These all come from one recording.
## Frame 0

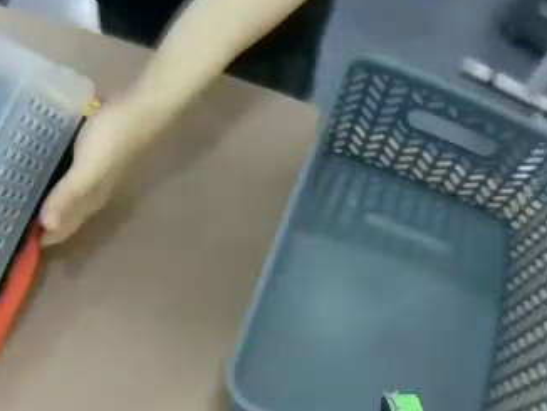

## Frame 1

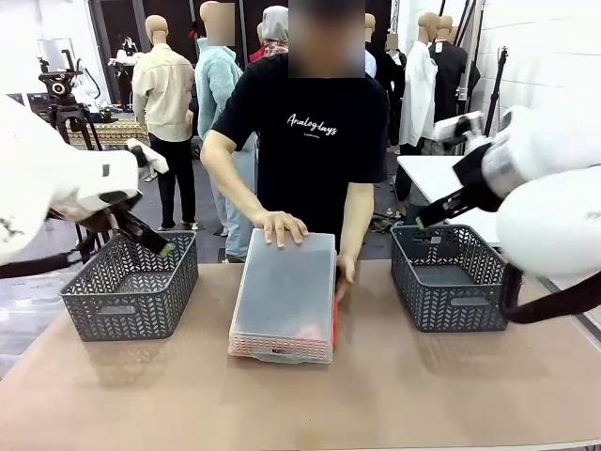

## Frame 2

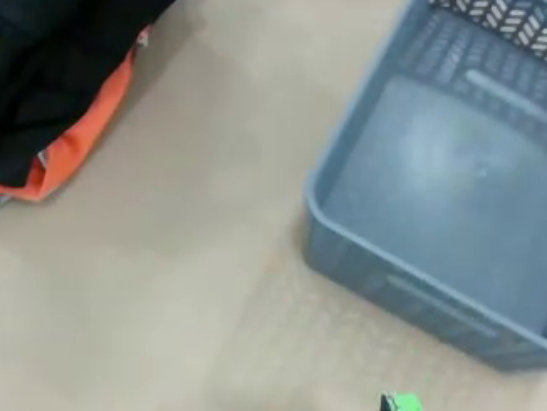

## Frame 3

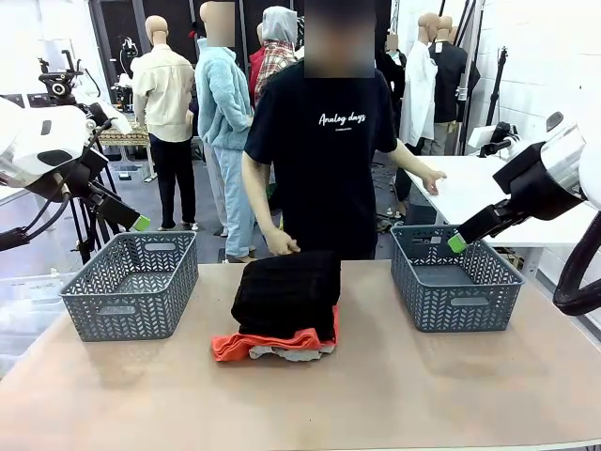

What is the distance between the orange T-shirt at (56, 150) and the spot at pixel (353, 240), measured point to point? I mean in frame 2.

The direct distance between the orange T-shirt at (56, 150) and the spot at pixel (353, 240) works out to 230 mm.

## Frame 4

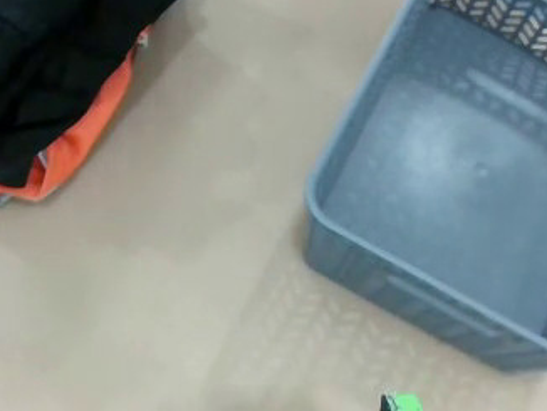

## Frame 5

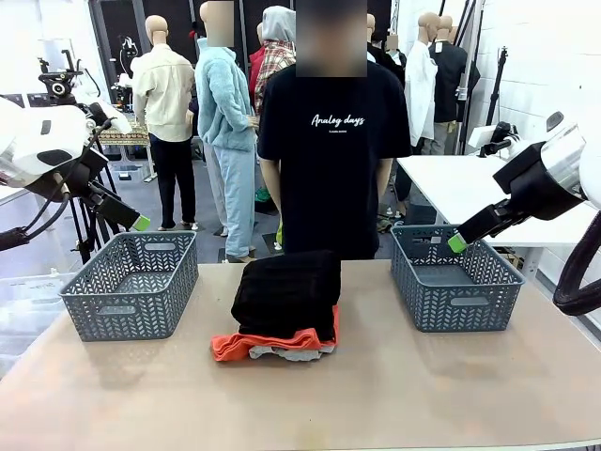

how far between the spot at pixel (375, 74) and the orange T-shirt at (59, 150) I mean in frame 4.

A string stretched from the spot at pixel (375, 74) to the orange T-shirt at (59, 150) would measure 230 mm.

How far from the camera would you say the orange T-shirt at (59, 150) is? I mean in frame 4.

The orange T-shirt at (59, 150) sits 431 mm from the camera.

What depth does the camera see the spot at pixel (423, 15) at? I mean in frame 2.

In camera coordinates, the spot at pixel (423, 15) has a depth of 522 mm.

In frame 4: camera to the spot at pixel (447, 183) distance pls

The spot at pixel (447, 183) lies at roughly 483 mm from the camera.

